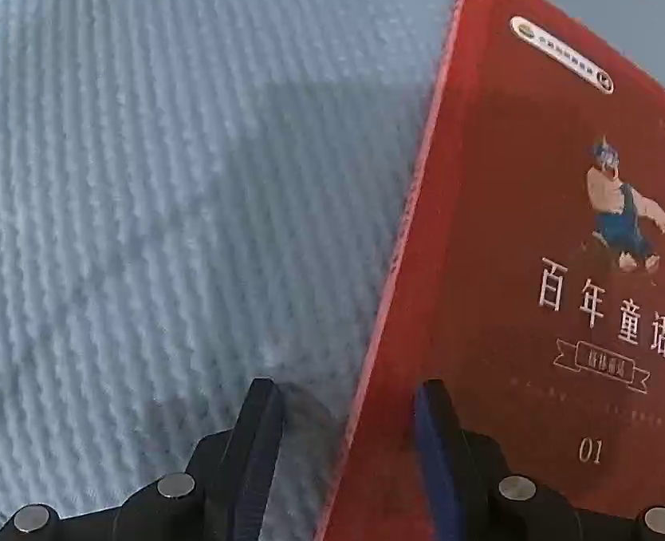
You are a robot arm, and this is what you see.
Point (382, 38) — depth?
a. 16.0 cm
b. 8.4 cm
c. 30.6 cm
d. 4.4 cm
a
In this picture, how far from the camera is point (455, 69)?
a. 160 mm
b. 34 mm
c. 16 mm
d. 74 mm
a
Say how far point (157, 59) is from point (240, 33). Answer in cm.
2.9 cm
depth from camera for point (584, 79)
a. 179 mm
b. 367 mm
a
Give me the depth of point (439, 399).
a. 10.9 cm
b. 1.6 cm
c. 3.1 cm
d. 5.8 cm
a
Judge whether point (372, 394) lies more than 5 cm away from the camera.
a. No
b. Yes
b
